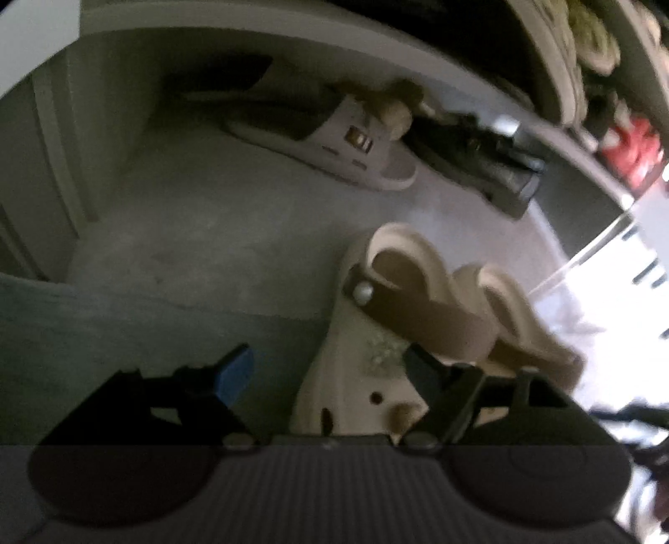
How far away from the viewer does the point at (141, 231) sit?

approx. 0.230 m

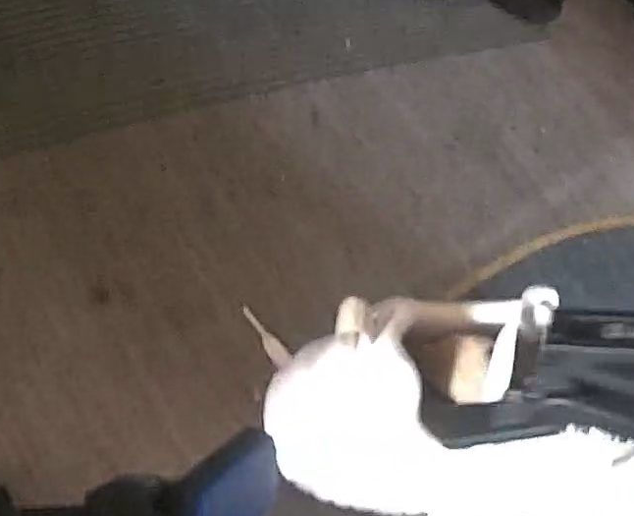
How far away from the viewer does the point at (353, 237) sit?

approx. 0.497 m

